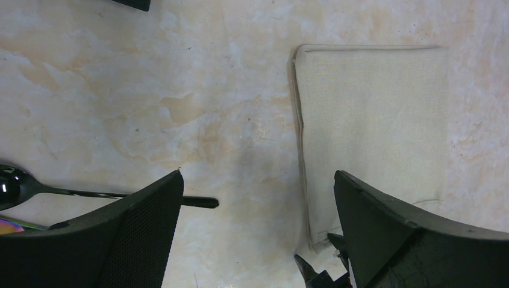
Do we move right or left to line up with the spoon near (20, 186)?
left
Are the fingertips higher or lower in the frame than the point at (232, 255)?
higher
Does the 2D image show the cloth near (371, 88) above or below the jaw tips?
above
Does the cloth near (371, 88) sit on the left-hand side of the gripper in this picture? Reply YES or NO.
NO
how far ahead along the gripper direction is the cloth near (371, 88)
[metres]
about 0.192 m
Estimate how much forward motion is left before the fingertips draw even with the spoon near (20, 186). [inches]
about 0.8 in
